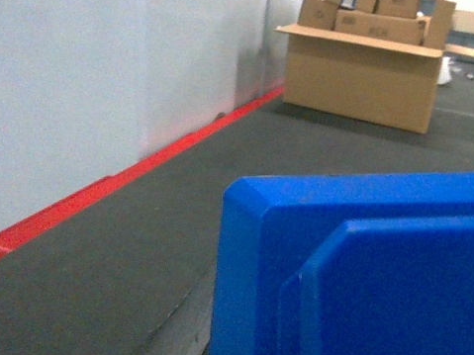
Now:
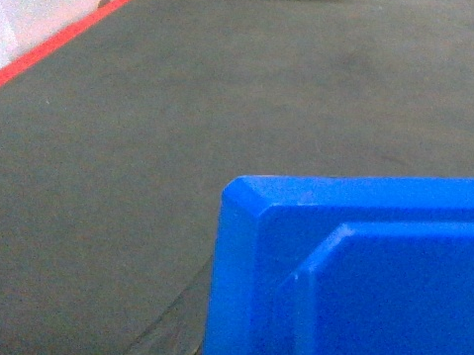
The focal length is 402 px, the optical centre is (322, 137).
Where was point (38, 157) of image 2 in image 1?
[135, 262]
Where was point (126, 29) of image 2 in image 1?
[232, 144]
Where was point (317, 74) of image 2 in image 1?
hidden
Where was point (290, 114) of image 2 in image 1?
hidden
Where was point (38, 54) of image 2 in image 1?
[158, 156]
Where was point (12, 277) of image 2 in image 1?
out of view
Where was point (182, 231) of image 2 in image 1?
out of view
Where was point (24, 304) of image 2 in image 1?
out of view
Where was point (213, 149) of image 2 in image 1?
hidden
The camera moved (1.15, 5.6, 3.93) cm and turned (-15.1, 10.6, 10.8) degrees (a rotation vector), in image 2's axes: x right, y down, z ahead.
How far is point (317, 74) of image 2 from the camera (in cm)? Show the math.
Same point in image 1: hidden, so can't triangulate
Estimated depth ≈ 66.6 cm
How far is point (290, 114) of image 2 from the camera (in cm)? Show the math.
Same point in image 1: hidden, so can't triangulate
Estimated depth ≈ 55.7 cm
